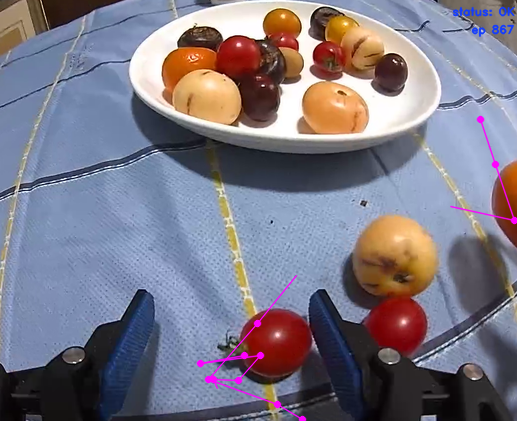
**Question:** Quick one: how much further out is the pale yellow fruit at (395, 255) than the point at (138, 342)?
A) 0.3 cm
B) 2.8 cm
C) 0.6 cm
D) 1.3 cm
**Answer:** B) 2.8 cm

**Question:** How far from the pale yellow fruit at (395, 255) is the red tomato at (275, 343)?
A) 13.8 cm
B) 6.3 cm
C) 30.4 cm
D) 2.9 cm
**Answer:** B) 6.3 cm

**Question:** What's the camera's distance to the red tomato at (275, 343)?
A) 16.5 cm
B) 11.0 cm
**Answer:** B) 11.0 cm

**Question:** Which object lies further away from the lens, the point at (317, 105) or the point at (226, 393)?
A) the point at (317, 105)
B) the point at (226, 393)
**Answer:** A) the point at (317, 105)

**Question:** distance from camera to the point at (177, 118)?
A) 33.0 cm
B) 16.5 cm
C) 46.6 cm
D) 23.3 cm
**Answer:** B) 16.5 cm

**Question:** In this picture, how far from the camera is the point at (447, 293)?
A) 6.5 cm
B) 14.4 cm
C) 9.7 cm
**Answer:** B) 14.4 cm

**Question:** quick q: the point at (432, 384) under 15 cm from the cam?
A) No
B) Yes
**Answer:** B) Yes

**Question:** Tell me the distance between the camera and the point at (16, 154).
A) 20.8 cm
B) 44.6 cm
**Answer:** A) 20.8 cm

